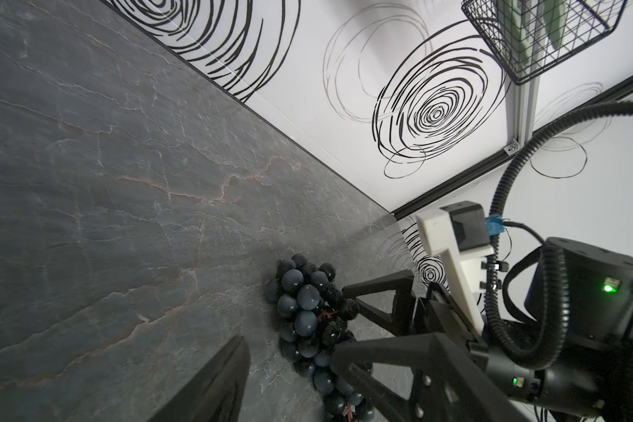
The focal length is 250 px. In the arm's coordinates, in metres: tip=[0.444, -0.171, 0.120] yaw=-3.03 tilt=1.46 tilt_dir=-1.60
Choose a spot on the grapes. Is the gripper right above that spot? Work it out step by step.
Grapes: at (307, 316)
Going straight down, the gripper lands at: (170, 416)
Offset right in the picture ≈ 0.057 m
Offset up in the picture ≈ 0.066 m
Picture right, in the arm's axes = (cos(yaw), sin(yaw)) = (cos(-3.03), sin(-3.03)) = (-0.994, -0.111)
Picture up, in the arm's axes = (-sin(yaw), cos(yaw)) = (0.111, -0.994)
Move = offset right · picture right + offset up · picture up = 0.057 · (-0.994, -0.111) + 0.066 · (0.111, -0.994) = (-0.049, -0.072) m
Goal = tip + move = (0.444, -0.171) + (-0.049, -0.072) = (0.395, -0.243) m
Length of the move = √((-0.049)² + (-0.072)²) = 0.087 m
Lined up (within 0.02 m)? 0.087 ≥ 0.02, so no
